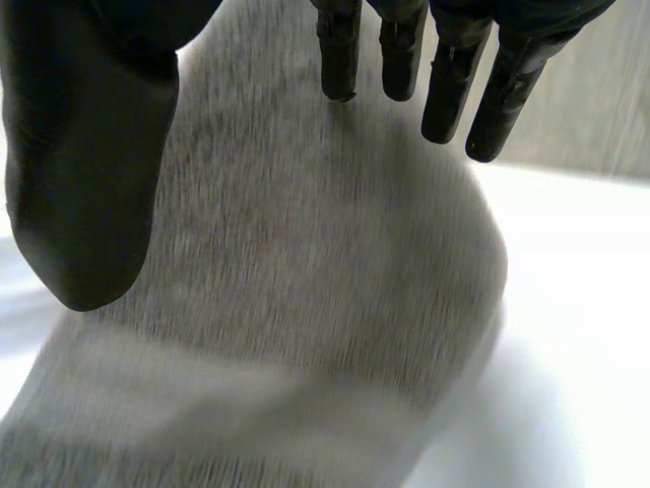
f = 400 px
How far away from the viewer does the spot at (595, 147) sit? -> 62.3 centimetres
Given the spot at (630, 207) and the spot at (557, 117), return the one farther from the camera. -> The spot at (557, 117)
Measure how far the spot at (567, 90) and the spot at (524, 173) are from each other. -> 13.9 centimetres
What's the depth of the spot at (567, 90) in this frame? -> 62.7 centimetres
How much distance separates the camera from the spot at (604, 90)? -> 59.5 centimetres
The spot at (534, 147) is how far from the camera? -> 68.4 centimetres
